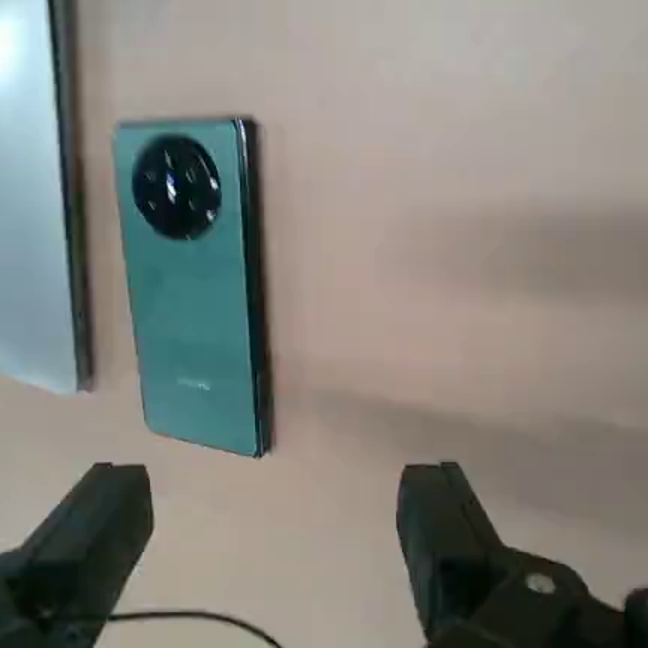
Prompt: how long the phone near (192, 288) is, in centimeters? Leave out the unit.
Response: 15.1

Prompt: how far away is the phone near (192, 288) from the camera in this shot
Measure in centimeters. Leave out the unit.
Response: 25.9

